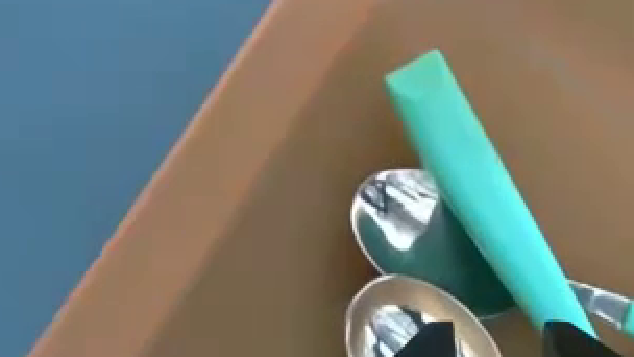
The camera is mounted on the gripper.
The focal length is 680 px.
> Report the depth value at the orange tray at x=205, y=291. Use a full sentence.
The depth at the orange tray at x=205, y=291 is 7.6 inches.
> Distance of point x=192, y=278 from the lens? Use a full sentence.
Point x=192, y=278 sits 7.6 inches from the camera.
> How far are point x=245, y=226 and the orange tray at x=205, y=291 from each other? Use a full sentence.
The distance of point x=245, y=226 from the orange tray at x=205, y=291 is about 0.8 inches.
> From point x=391, y=24, how far is point x=336, y=32? Use a full sentence.
The estimated distance from point x=336, y=32 to point x=391, y=24 is 0.8 inches.
> How far are point x=278, y=276 and point x=288, y=101 from each other? Use a full sentence.
The distance separating point x=278, y=276 and point x=288, y=101 is roughly 1.9 inches.
